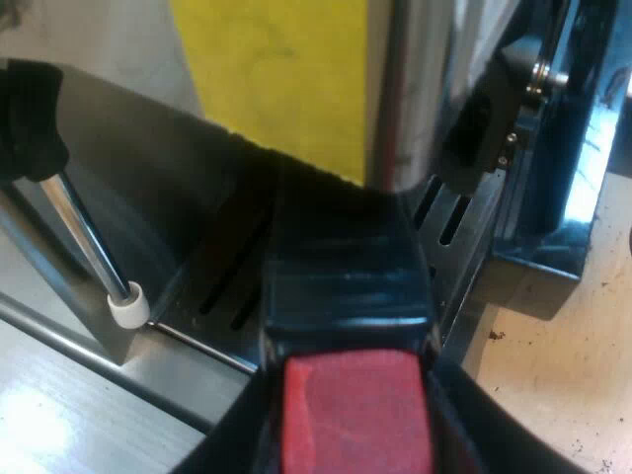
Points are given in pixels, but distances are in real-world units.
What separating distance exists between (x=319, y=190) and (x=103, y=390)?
18.5cm

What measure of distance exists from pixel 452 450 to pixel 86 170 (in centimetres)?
15.3

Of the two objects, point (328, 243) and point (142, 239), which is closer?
point (328, 243)

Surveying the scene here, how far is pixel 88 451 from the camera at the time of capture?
0.773ft

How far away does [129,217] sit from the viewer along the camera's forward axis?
22.2 centimetres

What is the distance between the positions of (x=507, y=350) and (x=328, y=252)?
0.24 meters

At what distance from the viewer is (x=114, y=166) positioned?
0.664ft

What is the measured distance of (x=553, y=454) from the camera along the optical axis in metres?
0.08

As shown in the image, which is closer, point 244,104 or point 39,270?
point 244,104

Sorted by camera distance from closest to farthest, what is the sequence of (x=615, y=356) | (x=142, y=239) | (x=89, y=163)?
1. (x=89, y=163)
2. (x=142, y=239)
3. (x=615, y=356)

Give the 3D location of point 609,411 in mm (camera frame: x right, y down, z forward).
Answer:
(137, 76, 289)

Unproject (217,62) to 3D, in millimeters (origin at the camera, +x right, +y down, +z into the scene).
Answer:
(-10, -19, 59)

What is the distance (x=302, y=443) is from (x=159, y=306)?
0.19 meters

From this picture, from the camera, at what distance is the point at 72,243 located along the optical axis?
199 millimetres

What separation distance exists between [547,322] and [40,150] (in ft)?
0.84

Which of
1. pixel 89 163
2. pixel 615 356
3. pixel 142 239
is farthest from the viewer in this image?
pixel 615 356

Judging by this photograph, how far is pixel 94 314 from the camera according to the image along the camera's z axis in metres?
0.23

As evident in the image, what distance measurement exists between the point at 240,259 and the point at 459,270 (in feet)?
0.32

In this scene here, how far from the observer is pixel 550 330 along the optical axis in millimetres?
312

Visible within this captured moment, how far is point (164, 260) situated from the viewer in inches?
9.98

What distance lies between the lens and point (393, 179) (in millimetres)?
63

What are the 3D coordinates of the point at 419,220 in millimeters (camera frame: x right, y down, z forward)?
(45, -15, 284)

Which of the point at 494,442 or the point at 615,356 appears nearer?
the point at 494,442
